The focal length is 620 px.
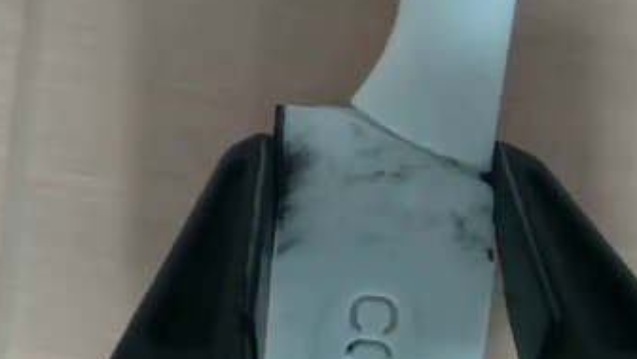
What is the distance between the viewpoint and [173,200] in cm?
14.2

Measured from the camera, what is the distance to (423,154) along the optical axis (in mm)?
118

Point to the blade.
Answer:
(387,245)

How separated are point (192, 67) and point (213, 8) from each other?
0.048 feet

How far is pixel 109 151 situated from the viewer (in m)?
0.143

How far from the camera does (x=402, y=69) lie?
119 millimetres

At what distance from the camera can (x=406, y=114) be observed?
119 mm

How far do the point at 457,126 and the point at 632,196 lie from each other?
1.99 inches

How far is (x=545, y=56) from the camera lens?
5.46 inches

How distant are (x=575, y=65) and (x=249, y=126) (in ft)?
0.248

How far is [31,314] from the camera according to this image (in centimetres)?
14.3

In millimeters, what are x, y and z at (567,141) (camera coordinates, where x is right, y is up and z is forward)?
(57, 9, 138)

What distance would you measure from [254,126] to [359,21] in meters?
0.034

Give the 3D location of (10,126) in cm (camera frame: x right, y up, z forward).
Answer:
(-7.1, 1.2, 14.4)

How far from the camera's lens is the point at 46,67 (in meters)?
0.144
